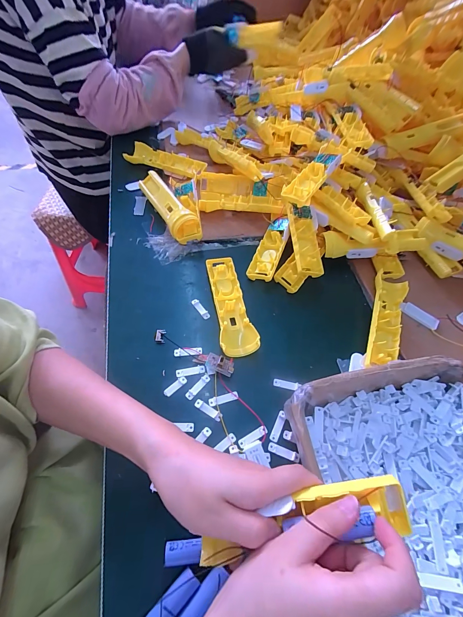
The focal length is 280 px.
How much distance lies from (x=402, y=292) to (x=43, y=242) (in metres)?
1.533

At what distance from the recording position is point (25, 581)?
10.50 inches

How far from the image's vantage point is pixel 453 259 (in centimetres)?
47.2

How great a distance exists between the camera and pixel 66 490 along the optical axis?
0.330 metres

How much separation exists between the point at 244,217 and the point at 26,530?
50.8 cm

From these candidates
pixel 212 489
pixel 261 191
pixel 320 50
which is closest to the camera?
pixel 212 489

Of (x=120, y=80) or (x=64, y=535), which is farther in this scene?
(x=120, y=80)

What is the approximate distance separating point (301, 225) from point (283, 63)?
0.766 m

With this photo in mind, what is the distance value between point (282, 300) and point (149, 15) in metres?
0.843

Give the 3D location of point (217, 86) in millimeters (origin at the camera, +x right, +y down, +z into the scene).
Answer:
(-41, -646, 819)

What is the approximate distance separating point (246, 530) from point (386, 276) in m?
0.420

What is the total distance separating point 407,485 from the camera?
0.959 feet

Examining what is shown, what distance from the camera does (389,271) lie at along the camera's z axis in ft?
1.536

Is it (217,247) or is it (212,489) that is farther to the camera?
(217,247)

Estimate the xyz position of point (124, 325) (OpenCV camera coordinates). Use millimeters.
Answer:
(-152, 25, 402)

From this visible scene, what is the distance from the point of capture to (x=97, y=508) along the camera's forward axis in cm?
33.8

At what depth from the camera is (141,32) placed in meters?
0.726

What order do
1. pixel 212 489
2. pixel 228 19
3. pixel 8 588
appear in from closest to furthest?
pixel 212 489
pixel 8 588
pixel 228 19

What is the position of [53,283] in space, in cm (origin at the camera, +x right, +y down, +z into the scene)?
(-86.7, -12.0, 137.4)

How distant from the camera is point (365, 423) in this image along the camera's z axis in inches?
11.88

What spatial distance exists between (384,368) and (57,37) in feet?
2.325

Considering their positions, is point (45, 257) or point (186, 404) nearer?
point (186, 404)

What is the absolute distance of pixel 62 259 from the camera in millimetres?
1056
